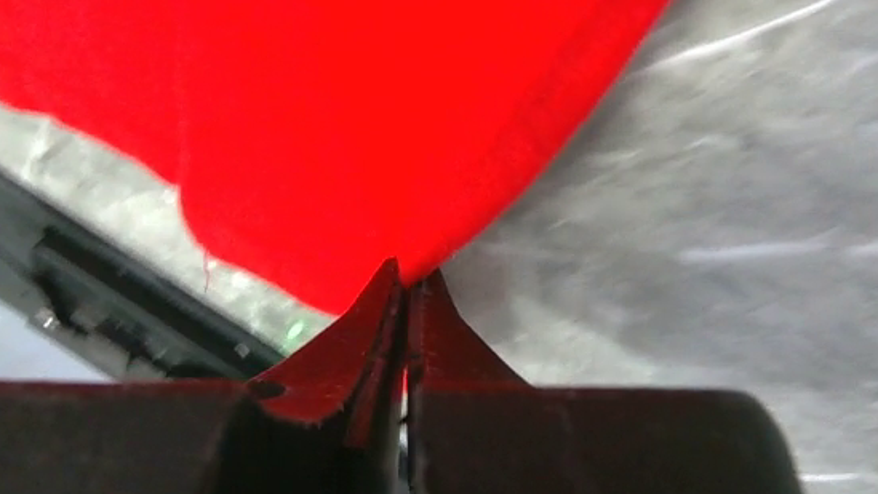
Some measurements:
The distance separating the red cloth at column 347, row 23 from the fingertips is 60 millimetres.
